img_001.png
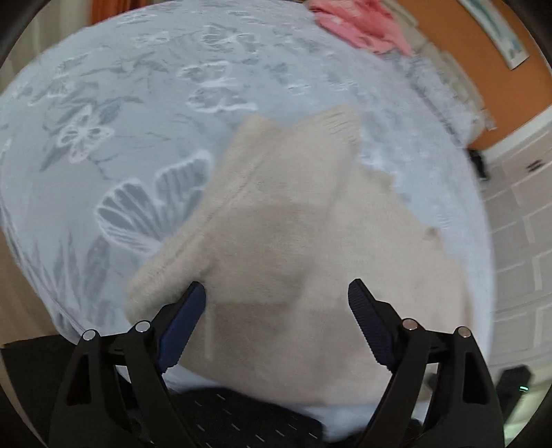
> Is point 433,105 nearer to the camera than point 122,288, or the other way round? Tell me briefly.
Point 122,288.
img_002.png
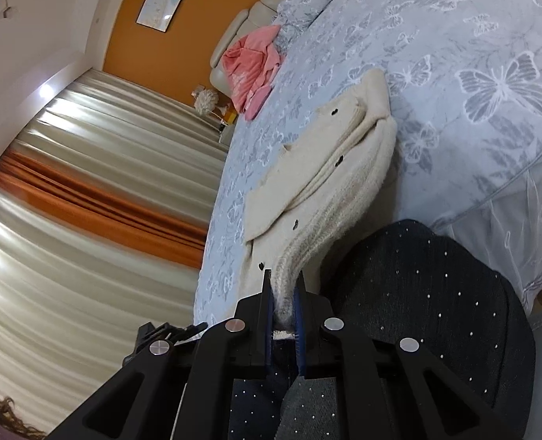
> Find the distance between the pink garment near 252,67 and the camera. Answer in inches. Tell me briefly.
The depth is 58.1 inches.
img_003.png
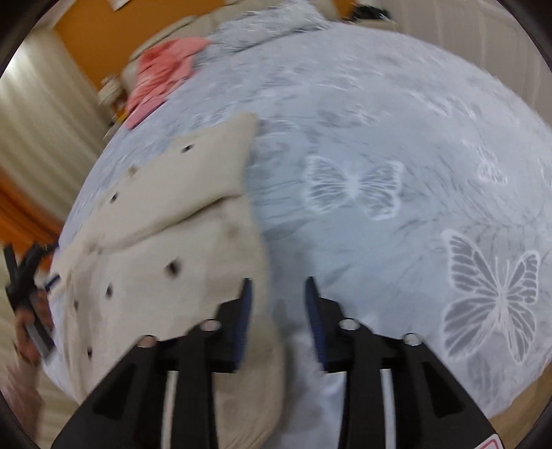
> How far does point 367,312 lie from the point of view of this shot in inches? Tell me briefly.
Approximately 5.9 inches.
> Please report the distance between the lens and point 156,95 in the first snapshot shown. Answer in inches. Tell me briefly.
6.8 inches.
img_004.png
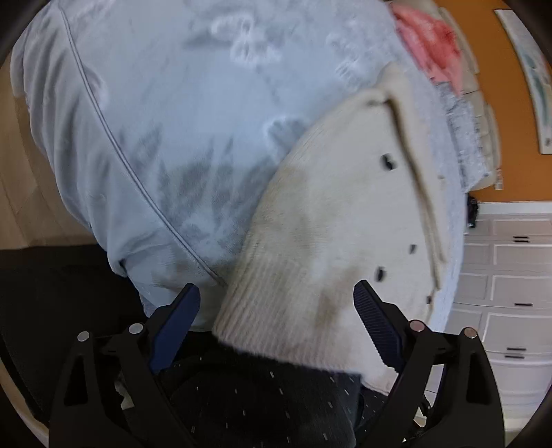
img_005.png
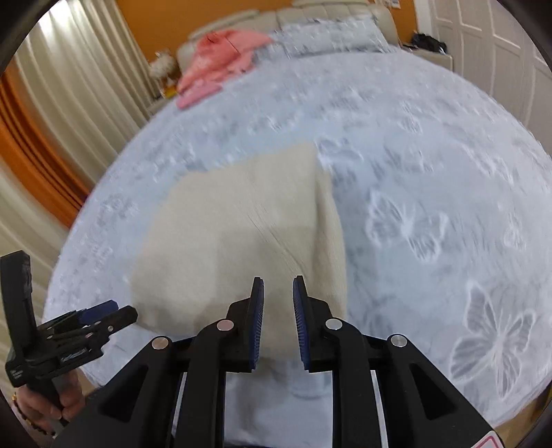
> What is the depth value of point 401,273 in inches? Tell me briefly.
About 8.1 inches from the camera.
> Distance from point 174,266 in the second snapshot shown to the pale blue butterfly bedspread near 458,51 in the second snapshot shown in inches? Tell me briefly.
It comes to 71.0 inches.
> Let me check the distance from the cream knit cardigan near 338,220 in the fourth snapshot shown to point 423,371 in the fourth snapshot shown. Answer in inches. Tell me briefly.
I'd say 4.8 inches.
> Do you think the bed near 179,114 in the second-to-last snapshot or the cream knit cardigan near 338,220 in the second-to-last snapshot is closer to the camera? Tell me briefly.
The bed sits closer.
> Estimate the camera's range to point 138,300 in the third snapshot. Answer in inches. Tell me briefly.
Around 8.5 inches.
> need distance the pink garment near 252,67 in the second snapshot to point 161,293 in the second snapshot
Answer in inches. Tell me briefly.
I'd say 65.8 inches.
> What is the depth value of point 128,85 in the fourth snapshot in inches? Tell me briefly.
3.0 inches.
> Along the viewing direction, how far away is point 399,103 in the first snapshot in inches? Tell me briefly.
It's about 21.1 inches away.
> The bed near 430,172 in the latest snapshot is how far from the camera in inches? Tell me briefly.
I'd say 10.6 inches.
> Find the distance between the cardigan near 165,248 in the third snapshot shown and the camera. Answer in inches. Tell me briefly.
It's about 9.3 inches away.
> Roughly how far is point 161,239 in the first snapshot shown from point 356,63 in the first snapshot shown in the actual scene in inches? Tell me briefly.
roughly 29.0 inches
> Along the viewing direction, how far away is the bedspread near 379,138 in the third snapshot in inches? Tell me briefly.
Looks like 9.2 inches.
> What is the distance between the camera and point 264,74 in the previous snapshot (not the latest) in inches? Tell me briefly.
It's 5.2 inches away.
